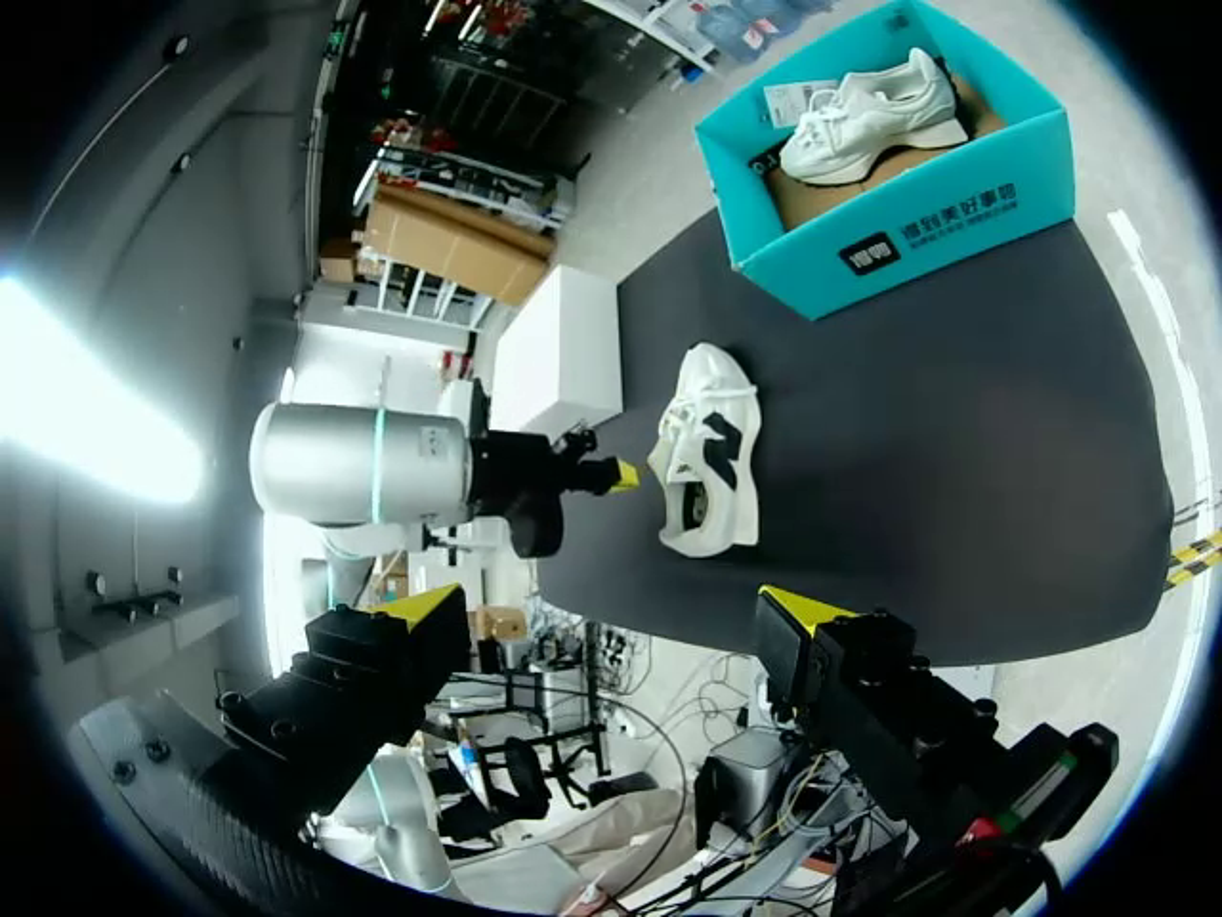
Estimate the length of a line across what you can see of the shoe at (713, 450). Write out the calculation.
Real size: about 12.7 cm
Opposite edges: (654, 449), (751, 452)
Size in pixels = sqrt((751 - 654)^2 + (452 - 449)^2) = 97 px
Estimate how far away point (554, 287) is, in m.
0.767
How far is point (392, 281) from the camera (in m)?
4.057
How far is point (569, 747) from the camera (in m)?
1.983
